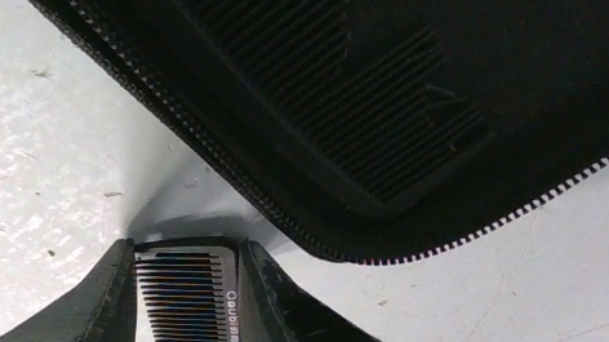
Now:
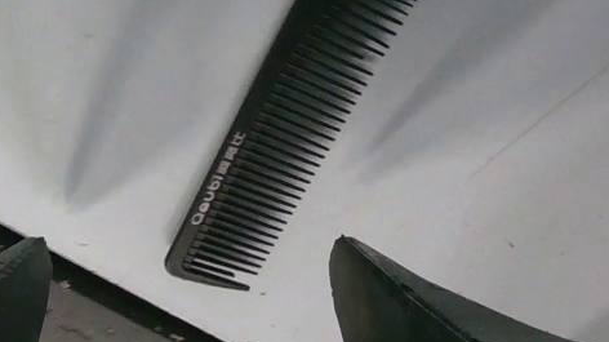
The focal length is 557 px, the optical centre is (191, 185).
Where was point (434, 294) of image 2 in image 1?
on the gripper
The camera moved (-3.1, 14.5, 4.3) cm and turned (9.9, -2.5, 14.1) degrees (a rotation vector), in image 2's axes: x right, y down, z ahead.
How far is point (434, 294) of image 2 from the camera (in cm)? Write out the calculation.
Match in image 1: it moves with the camera, so can't triangulate
Depth ≈ 10.2 cm
